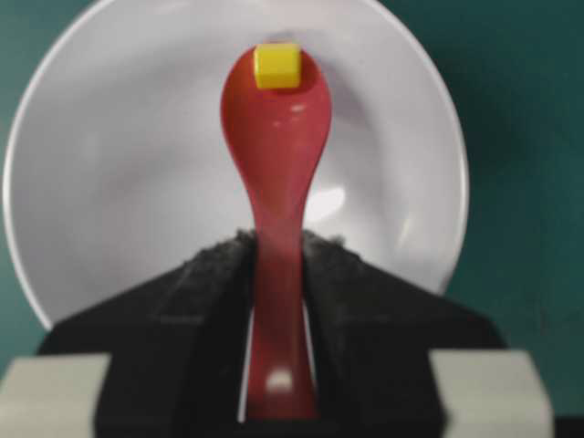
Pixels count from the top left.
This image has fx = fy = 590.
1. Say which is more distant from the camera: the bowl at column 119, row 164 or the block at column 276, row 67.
bowl
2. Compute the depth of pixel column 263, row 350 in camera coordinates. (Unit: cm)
15.4
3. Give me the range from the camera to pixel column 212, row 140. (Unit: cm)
24.3
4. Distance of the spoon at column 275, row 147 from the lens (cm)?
17.2
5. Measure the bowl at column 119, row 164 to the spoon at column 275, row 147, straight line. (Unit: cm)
8.6
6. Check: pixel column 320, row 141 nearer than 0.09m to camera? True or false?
False.
